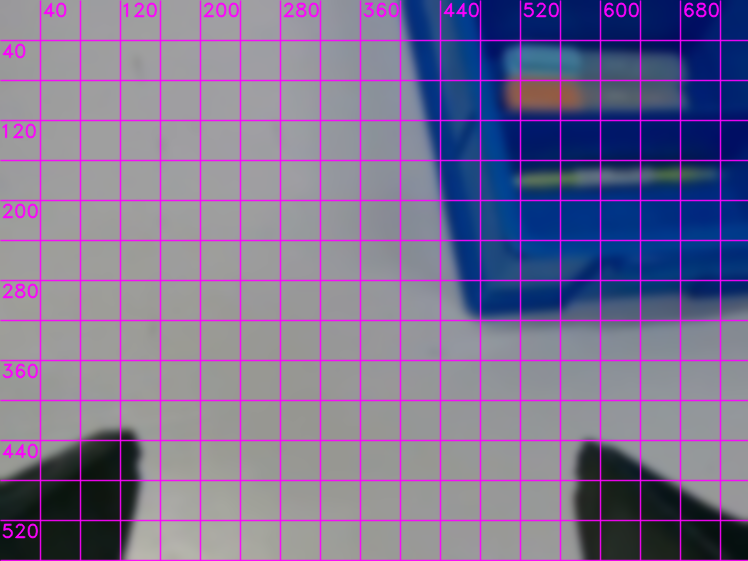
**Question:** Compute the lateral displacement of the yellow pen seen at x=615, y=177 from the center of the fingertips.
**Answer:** Right: 5.3 inches

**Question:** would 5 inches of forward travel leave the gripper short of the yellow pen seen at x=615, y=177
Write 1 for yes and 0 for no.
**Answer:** 1

